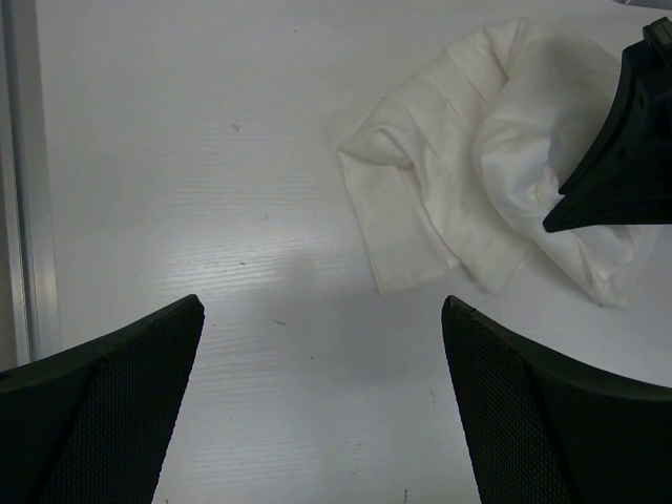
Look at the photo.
Question: Are my finger tips less than 350 millimetres off from the garment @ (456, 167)?
Answer: yes

